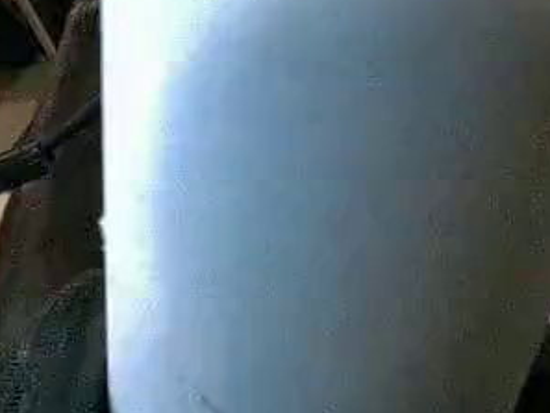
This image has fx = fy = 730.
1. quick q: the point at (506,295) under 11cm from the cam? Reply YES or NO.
YES
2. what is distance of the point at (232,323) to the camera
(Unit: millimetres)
It's roughly 58mm from the lens.
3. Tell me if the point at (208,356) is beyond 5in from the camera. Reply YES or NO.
NO
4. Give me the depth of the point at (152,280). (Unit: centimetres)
Around 6.0cm.
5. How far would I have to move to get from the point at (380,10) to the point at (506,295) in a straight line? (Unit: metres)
It comes to 0.025m.
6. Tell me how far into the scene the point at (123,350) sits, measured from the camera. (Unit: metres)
0.066m.
